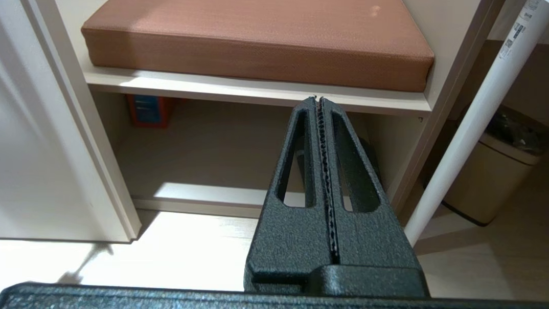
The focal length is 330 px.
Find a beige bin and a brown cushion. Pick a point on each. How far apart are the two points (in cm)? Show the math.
Beige bin: pixel (498, 164), depth ≈ 82.2 cm
Brown cushion: pixel (205, 19), depth ≈ 66.9 cm
Difference across the image ≈ 77.0 cm
Depth difference = 82.2 − 66.9 = 15.3 cm
Distance = √(difference across the image² + depth difference²) = √(77.0² + 15.3²) = 78.5 cm
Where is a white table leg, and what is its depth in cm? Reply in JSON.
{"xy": [536, 13], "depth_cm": 43.8}
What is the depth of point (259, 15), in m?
0.70
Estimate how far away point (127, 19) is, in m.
0.65
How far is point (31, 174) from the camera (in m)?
0.67
